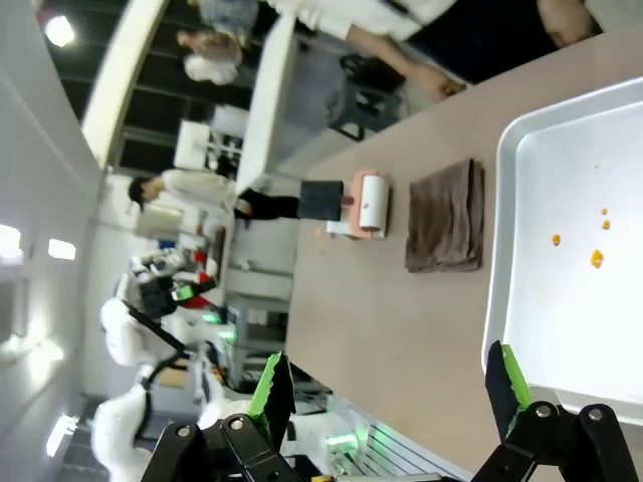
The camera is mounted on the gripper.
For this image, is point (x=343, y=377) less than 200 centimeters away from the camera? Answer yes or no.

Yes.

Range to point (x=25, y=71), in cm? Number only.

181.2

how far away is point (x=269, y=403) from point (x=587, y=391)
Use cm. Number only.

36.8

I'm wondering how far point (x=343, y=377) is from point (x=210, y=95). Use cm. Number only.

564.3

